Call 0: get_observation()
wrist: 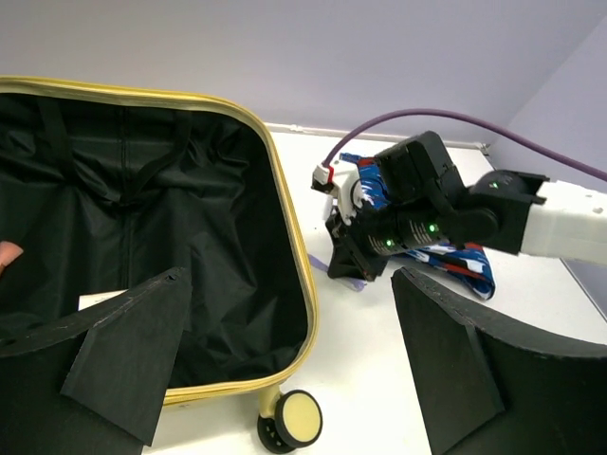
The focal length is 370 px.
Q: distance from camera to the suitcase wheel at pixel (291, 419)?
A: Approximately 366 millimetres.
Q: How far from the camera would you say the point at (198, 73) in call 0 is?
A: Around 627 millimetres.
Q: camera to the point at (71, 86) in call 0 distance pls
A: About 469 millimetres.
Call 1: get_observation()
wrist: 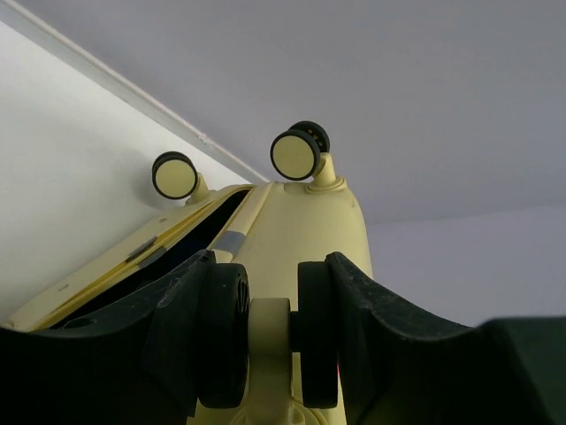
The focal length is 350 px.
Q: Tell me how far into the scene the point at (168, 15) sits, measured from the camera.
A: Its depth is about 345 millimetres.
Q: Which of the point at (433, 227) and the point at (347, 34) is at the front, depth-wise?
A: The point at (347, 34), it seems.
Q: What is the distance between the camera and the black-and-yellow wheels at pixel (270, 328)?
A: About 121 millimetres from the camera.
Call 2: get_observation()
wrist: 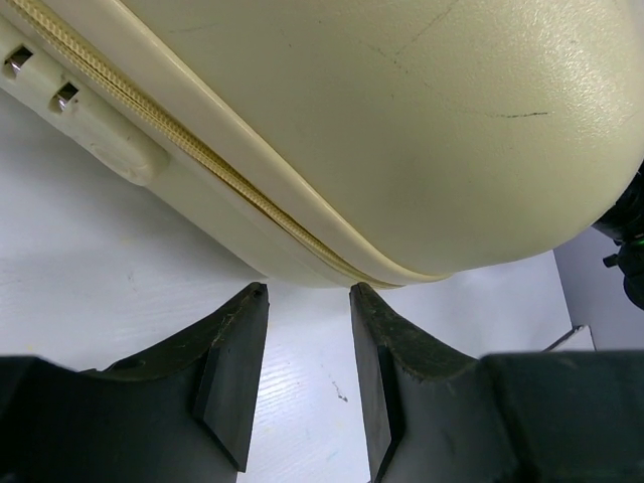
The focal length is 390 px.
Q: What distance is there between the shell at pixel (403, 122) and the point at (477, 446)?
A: Roughly 99 millimetres in a straight line.
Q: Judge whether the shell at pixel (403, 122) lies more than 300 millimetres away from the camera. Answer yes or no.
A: no
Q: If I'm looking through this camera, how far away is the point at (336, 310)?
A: It's roughly 337 millimetres from the lens.
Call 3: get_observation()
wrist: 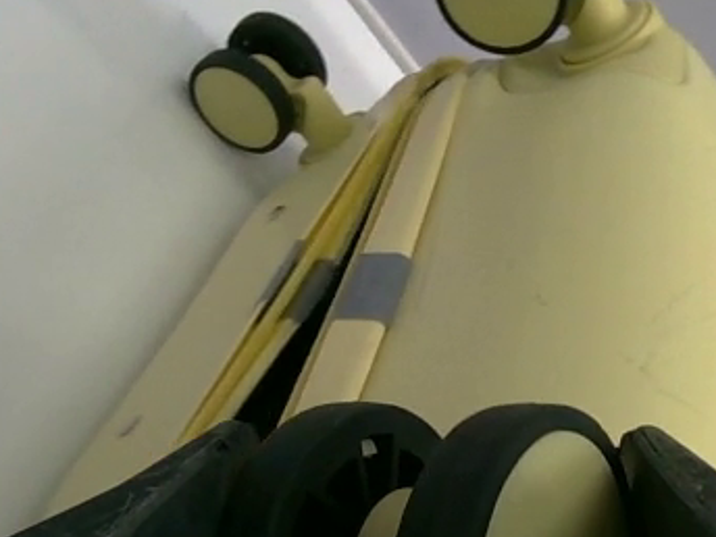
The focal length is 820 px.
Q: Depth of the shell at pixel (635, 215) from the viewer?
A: The shell at pixel (635, 215) sits about 263 millimetres away.
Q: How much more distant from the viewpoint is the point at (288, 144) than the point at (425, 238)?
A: Close to 196 millimetres.
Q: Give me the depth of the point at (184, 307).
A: The camera is 394 millimetres from the point at (184, 307).
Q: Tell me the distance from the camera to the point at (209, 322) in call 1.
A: Its depth is about 107 millimetres.
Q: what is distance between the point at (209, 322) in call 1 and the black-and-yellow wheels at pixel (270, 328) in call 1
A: My estimate is 24 millimetres.
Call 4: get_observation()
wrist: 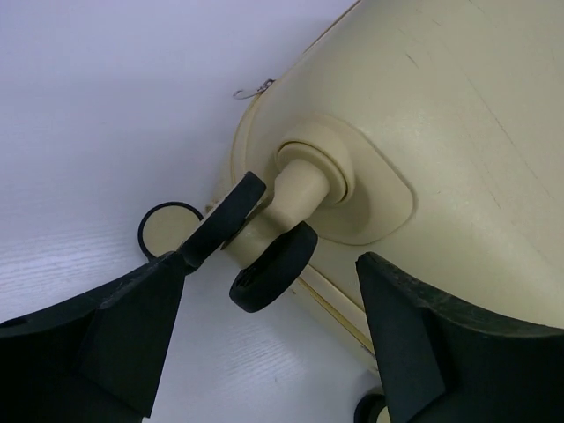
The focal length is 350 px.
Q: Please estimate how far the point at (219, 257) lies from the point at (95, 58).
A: Best guess: 215 millimetres.
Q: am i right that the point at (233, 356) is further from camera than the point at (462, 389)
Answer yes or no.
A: yes
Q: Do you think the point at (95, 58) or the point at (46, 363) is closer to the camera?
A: That's the point at (46, 363).
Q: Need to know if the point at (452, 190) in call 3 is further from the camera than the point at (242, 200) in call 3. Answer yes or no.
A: no
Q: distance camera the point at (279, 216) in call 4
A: Approximately 165 millimetres.
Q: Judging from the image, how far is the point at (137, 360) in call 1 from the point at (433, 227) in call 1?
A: Estimated: 913 millimetres.
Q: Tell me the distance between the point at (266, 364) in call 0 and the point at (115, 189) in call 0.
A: About 324 millimetres apart.
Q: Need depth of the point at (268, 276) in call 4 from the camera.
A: Estimated at 158 millimetres.
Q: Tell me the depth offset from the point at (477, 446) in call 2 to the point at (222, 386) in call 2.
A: by 46 millimetres
